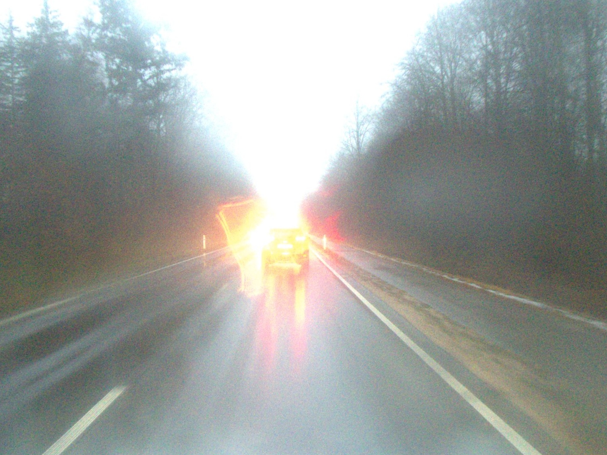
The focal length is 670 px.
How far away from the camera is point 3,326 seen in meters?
11.3

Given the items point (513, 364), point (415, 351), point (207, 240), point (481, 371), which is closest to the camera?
point (481, 371)

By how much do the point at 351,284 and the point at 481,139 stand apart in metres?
13.6

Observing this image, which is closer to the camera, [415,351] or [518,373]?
[518,373]

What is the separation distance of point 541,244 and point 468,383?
64.2 ft

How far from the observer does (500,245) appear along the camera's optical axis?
29.5 meters

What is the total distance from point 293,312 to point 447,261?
55.4 ft

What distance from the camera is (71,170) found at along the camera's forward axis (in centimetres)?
3607

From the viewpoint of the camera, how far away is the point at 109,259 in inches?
1469

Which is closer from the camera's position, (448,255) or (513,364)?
(513,364)

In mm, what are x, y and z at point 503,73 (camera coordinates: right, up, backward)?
(8748, 6394, -29231)

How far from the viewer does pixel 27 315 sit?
12561 millimetres

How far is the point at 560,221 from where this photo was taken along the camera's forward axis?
25.6m

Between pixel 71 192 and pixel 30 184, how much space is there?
6.25 ft

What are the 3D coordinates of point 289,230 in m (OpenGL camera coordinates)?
(-0.51, -0.09, -23.57)

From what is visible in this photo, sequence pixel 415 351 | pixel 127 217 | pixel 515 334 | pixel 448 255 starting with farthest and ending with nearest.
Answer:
pixel 127 217 > pixel 448 255 > pixel 515 334 > pixel 415 351

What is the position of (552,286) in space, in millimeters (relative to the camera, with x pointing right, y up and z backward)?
(9141, -2066, -24681)

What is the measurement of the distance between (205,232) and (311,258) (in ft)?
88.0

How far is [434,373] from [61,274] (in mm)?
24807

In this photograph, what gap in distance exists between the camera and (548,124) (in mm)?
23781

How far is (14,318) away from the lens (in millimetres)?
11872

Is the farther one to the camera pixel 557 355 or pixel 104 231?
pixel 104 231

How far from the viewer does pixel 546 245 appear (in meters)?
25.0
